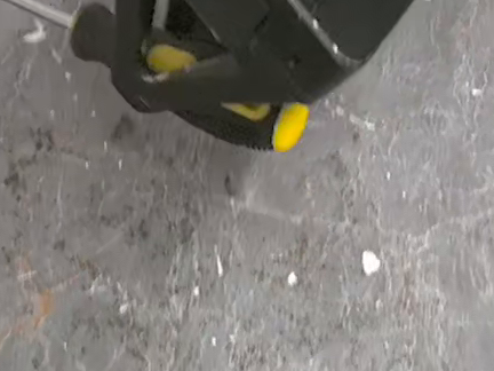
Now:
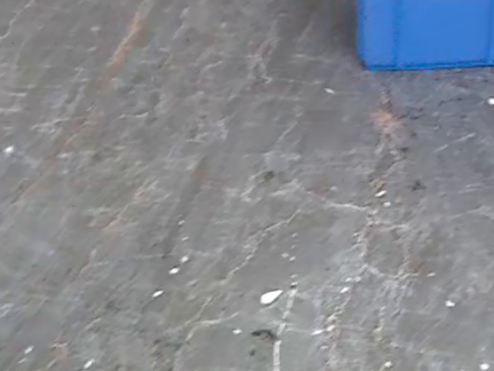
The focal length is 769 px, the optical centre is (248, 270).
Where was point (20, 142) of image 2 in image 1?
out of view
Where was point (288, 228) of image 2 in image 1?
out of view
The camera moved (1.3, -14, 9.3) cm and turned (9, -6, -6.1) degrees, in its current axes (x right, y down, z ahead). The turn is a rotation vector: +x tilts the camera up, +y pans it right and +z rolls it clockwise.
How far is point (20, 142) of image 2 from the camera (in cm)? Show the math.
In image 1: out of view, so can't triangulate
Depth ≈ 42.7 cm
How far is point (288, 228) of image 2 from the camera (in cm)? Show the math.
In image 1: out of view, so can't triangulate
Depth ≈ 35.6 cm
